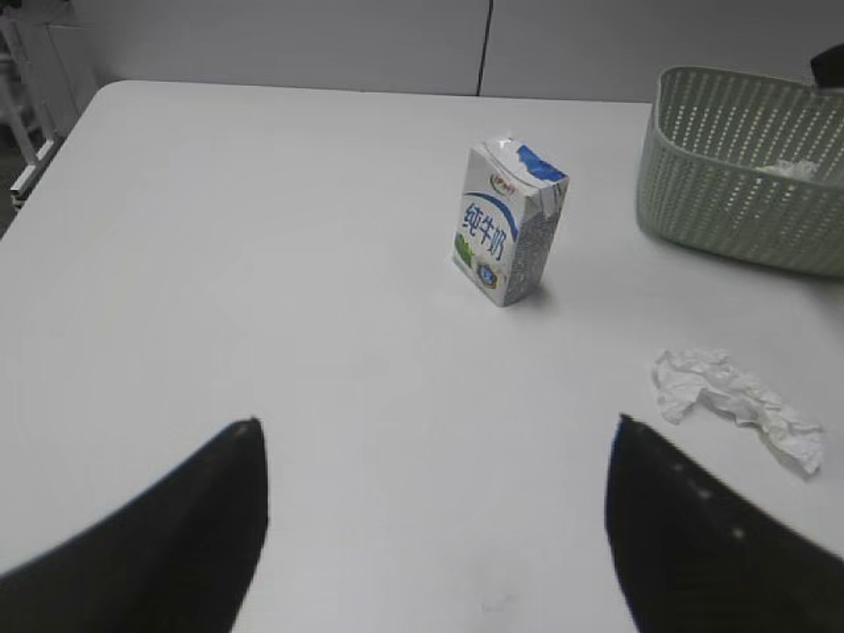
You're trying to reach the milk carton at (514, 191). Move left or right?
right
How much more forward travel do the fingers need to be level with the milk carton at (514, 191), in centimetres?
31 cm
